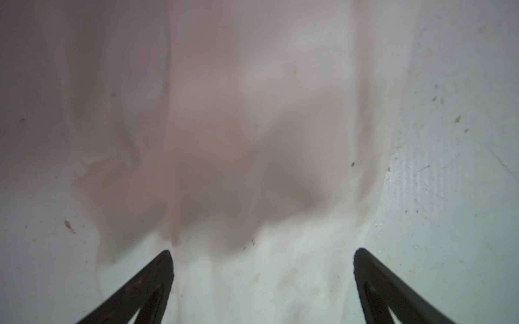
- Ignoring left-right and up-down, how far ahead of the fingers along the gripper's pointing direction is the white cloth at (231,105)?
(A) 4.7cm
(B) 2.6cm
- A
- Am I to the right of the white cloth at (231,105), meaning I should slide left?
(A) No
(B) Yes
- B
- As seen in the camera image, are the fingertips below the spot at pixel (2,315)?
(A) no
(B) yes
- A
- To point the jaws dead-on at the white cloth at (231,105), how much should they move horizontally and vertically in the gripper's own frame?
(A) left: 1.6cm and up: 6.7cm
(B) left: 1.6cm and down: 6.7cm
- A
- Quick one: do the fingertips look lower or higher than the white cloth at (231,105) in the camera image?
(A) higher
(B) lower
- B
